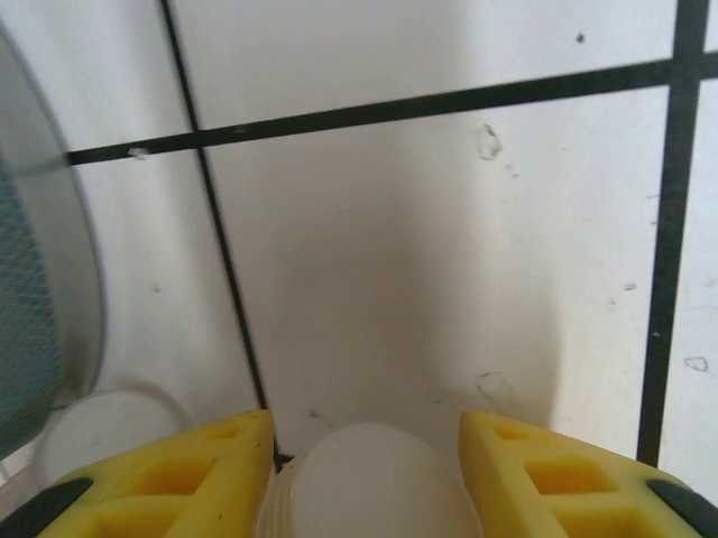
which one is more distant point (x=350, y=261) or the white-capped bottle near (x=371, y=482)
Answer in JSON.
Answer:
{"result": "point (x=350, y=261)"}
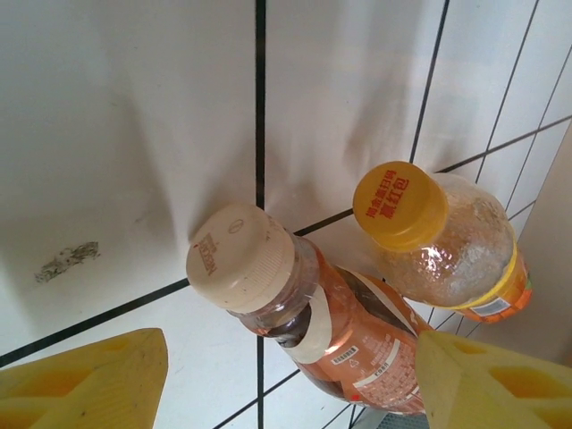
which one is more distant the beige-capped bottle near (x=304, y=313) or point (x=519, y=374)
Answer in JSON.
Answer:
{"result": "beige-capped bottle near (x=304, y=313)"}
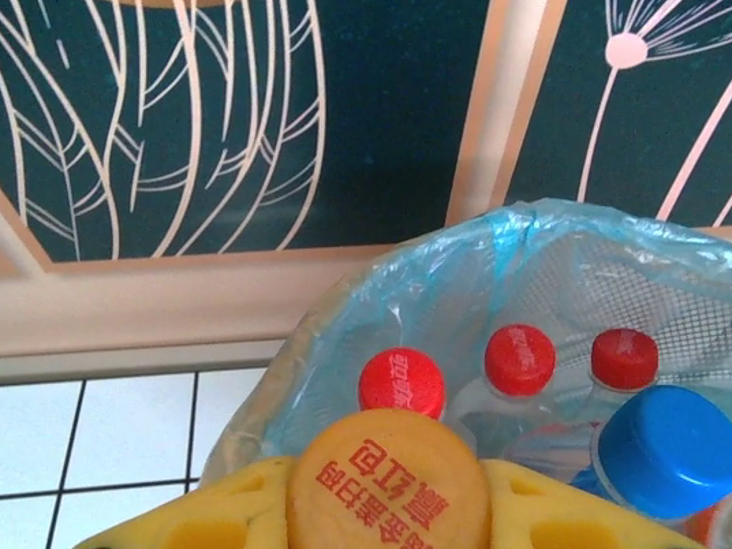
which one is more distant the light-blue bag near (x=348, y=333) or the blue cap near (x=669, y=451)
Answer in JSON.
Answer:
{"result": "light-blue bag"}
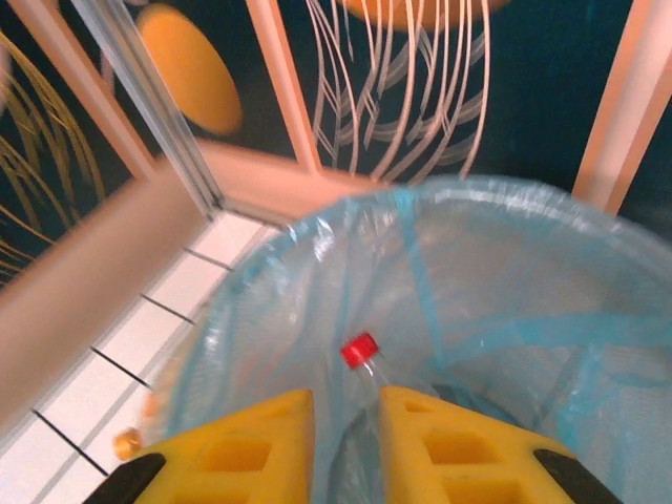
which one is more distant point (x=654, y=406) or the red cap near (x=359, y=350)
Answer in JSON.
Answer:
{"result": "red cap near (x=359, y=350)"}
